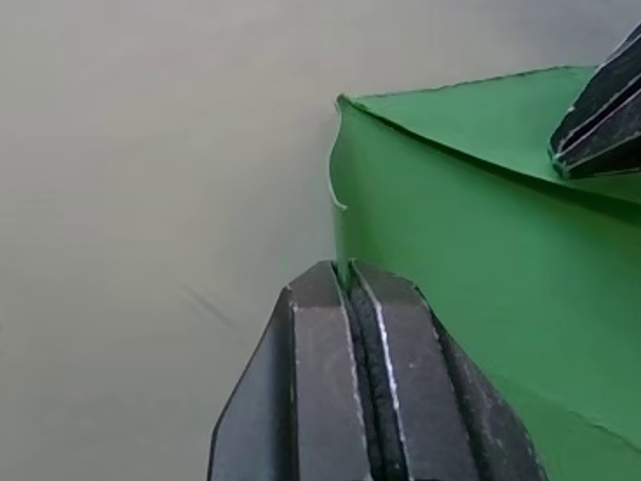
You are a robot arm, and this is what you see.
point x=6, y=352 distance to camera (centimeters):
11.3
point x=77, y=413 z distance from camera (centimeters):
10.8
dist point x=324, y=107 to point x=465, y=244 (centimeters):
4.3
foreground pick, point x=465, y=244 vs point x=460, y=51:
point x=465, y=244
